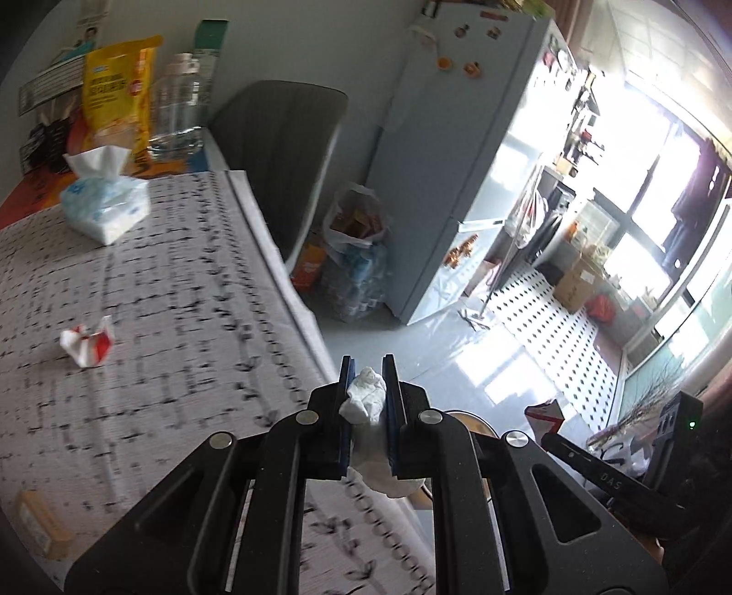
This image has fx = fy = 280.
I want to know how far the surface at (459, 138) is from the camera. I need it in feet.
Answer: 2.7
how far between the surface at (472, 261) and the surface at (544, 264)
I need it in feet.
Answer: 5.8
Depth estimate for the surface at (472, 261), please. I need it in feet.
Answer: 4.1
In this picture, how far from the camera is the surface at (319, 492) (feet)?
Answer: 0.5
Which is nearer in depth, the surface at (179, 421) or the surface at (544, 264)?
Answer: surface at (179, 421)
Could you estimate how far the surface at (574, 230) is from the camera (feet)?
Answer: 7.4
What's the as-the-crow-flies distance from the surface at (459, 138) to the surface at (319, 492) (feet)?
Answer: 3.3
